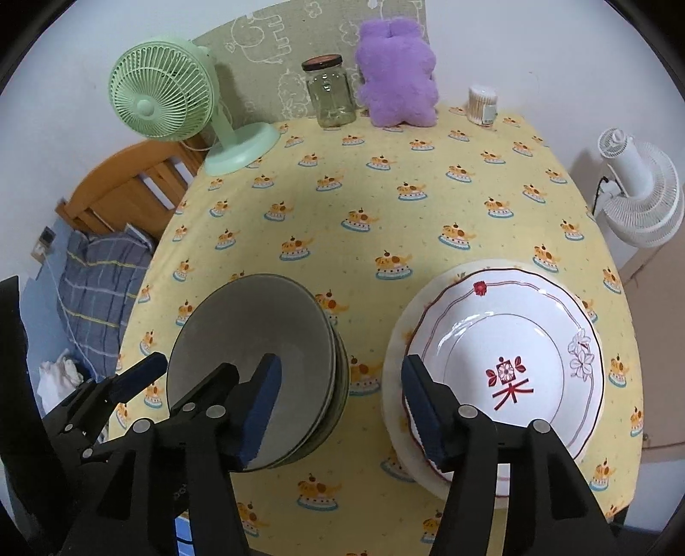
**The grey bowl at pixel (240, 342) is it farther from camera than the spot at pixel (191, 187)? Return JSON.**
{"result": false}

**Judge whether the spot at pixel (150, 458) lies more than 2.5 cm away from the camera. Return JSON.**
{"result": true}

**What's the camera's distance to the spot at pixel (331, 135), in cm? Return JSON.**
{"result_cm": 41.0}

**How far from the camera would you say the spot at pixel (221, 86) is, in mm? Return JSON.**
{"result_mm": 399}

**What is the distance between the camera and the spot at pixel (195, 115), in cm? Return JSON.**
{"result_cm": 29.3}

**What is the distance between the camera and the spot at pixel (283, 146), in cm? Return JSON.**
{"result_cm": 42.5}

